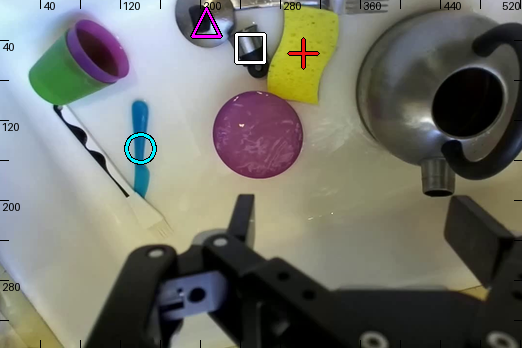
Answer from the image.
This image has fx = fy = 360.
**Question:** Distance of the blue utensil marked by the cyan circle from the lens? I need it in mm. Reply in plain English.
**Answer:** It's roughly 527 mm from the lens.

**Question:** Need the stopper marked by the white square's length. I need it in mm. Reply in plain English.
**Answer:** My estimate is 64 mm.

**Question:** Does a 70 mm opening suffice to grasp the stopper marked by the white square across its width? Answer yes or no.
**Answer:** yes

